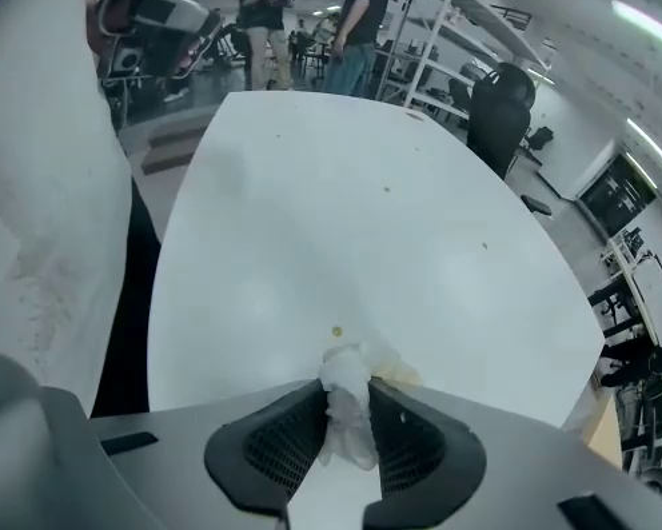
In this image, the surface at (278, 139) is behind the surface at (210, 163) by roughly 5 centimetres.
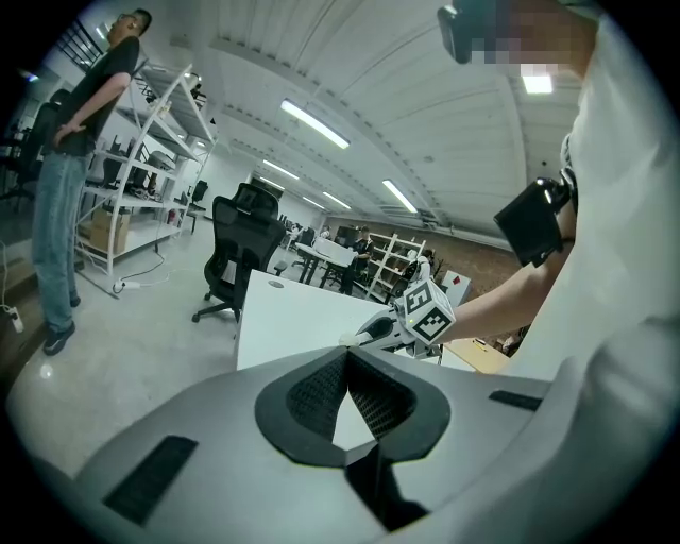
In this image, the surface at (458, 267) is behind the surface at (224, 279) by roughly 233 centimetres.
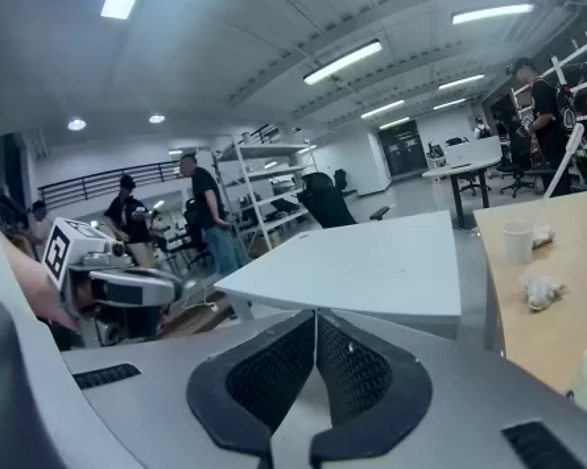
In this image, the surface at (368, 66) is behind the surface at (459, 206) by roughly 89 centimetres.
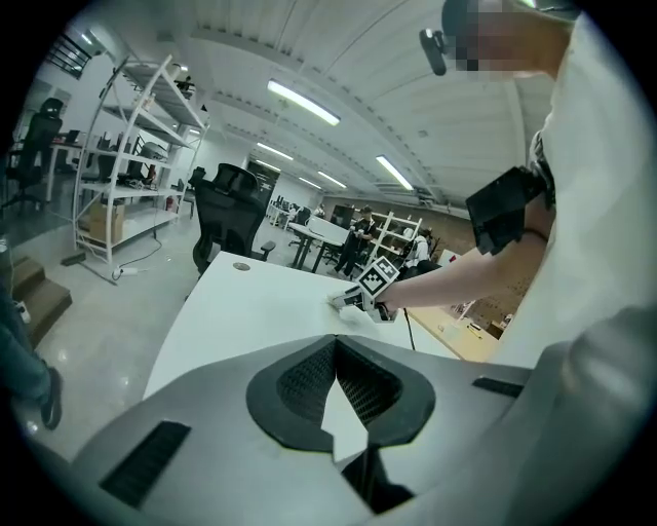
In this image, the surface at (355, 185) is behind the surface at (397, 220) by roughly 113 centimetres.
